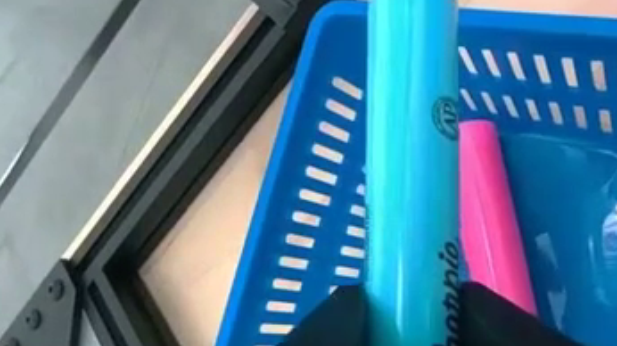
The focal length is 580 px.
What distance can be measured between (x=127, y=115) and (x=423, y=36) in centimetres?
171.6

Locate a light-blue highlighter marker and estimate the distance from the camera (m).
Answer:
(409, 225), 0.092 m

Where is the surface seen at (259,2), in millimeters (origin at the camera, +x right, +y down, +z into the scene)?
(-18, -65, 228)

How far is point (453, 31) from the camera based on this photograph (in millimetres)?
103

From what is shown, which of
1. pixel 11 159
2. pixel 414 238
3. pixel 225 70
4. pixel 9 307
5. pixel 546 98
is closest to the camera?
pixel 414 238

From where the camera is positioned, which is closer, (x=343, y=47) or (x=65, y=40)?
(x=343, y=47)

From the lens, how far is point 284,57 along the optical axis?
0.768 feet

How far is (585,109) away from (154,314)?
19.3 cm

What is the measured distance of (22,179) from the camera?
197.4cm

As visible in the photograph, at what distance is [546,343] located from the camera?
2.96 inches

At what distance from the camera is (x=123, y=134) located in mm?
1718

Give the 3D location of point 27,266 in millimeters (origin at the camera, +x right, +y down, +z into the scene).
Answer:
(-868, 294, 1860)

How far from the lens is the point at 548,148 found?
172mm

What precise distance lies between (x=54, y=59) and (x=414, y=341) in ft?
6.986

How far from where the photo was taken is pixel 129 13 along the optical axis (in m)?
1.815

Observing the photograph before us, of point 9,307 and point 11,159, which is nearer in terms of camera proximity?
point 9,307

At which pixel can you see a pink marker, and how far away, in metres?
(494,225), 0.160 metres

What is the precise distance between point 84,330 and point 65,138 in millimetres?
1760

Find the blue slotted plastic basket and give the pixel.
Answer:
[321, 191]

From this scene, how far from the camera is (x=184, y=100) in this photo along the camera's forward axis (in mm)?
266
